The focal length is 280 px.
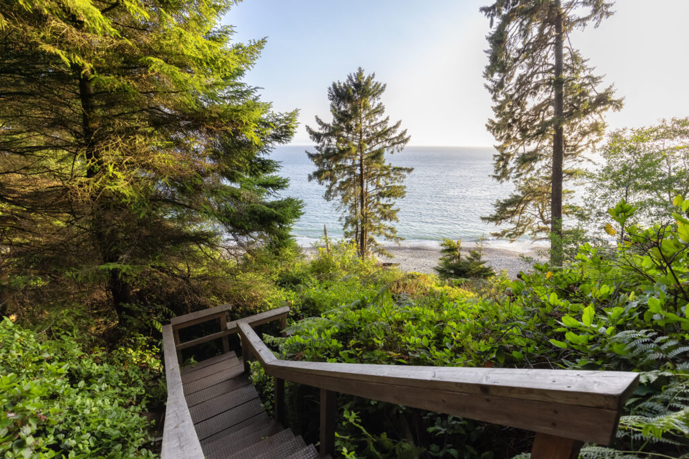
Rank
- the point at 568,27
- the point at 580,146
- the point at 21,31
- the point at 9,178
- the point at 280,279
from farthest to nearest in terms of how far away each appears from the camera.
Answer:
the point at 580,146
the point at 568,27
the point at 280,279
the point at 9,178
the point at 21,31

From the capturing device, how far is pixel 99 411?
6.89 feet

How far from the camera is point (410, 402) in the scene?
109 centimetres

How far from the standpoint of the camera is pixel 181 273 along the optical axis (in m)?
4.82

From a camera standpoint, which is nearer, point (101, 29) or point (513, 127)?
point (101, 29)

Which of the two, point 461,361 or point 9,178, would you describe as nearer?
point 461,361

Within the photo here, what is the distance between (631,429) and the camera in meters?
0.87

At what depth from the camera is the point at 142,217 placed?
3.88m

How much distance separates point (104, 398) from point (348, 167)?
48.2ft

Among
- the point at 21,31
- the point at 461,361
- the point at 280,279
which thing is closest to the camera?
the point at 461,361

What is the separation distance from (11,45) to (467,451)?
18.8 ft

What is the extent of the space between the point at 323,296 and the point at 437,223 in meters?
31.5

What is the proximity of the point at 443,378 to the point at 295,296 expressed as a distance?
516cm

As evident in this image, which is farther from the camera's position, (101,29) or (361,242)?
(361,242)

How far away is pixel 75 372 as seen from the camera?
273 centimetres

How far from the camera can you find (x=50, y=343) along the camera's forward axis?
2715 mm

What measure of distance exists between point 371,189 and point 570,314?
1608 cm

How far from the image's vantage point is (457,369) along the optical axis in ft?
3.14

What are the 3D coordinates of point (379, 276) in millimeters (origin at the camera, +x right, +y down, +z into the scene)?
(838, 1117, 6566)

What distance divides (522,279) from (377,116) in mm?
15632

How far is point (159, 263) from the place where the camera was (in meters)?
4.30

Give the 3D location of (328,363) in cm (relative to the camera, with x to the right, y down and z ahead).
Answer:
(-10, 80, 164)

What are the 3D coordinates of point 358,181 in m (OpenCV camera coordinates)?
(0.82, -2.89, 16.50)
